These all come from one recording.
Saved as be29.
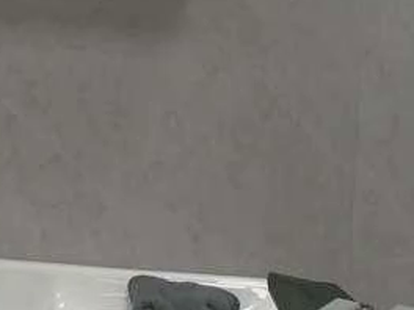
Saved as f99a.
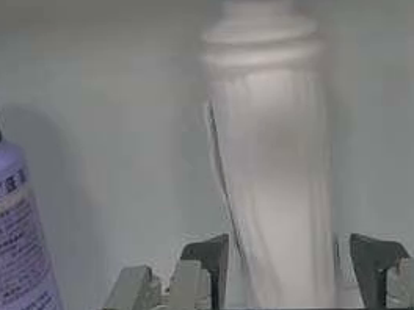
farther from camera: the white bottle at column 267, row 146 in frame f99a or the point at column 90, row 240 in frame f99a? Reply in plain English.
Of the white bottle at column 267, row 146 in frame f99a and the point at column 90, row 240 in frame f99a, the more remote from the camera is the point at column 90, row 240 in frame f99a.

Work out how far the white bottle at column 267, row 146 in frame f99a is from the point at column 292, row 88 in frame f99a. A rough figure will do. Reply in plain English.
From the white bottle at column 267, row 146 in frame f99a to the point at column 292, row 88 in frame f99a it is 19 mm.

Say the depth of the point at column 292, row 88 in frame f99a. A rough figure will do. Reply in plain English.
The point at column 292, row 88 in frame f99a lies at roughly 182 mm from the camera.

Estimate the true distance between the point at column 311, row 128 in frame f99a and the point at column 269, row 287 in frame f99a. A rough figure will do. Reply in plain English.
The 3D distance between the point at column 311, row 128 in frame f99a and the point at column 269, row 287 in frame f99a comes to 54 mm.

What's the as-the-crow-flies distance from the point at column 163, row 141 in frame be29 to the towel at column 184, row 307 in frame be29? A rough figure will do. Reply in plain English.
The 3D distance between the point at column 163, row 141 in frame be29 and the towel at column 184, row 307 in frame be29 comes to 180 mm.

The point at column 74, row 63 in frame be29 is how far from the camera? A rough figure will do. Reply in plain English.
The point at column 74, row 63 in frame be29 lies at roughly 628 mm from the camera.

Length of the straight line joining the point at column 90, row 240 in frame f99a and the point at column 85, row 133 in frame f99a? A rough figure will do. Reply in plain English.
The segment joining the point at column 90, row 240 in frame f99a and the point at column 85, row 133 in frame f99a has a length of 45 mm.

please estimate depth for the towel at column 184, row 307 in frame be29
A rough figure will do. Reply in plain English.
The scene depth at the towel at column 184, row 307 in frame be29 is 542 mm.

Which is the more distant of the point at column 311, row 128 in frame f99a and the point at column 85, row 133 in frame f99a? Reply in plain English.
Given the point at column 311, row 128 in frame f99a and the point at column 85, row 133 in frame f99a, the farther one from the lens is the point at column 85, row 133 in frame f99a.

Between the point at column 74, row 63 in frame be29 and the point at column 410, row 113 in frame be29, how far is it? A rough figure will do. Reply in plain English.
The vector from the point at column 410, row 113 in frame be29 to the point at column 74, row 63 in frame be29 has a length of 354 mm.

